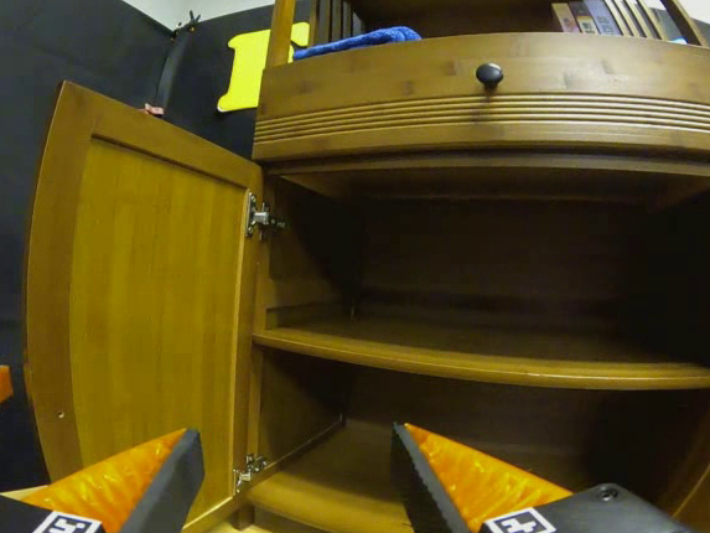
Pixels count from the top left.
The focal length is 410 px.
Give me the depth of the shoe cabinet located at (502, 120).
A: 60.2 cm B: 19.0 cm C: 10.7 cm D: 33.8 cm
D: 33.8 cm
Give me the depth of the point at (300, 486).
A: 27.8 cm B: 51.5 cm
B: 51.5 cm
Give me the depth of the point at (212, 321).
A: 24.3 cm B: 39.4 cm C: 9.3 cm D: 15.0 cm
B: 39.4 cm
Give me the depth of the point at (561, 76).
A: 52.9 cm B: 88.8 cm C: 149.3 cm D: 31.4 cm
D: 31.4 cm
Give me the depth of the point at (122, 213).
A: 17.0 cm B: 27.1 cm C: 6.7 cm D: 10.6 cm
B: 27.1 cm
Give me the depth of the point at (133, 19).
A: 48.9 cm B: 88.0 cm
B: 88.0 cm
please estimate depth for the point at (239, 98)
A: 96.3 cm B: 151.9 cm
A: 96.3 cm
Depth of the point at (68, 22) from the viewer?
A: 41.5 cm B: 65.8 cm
B: 65.8 cm
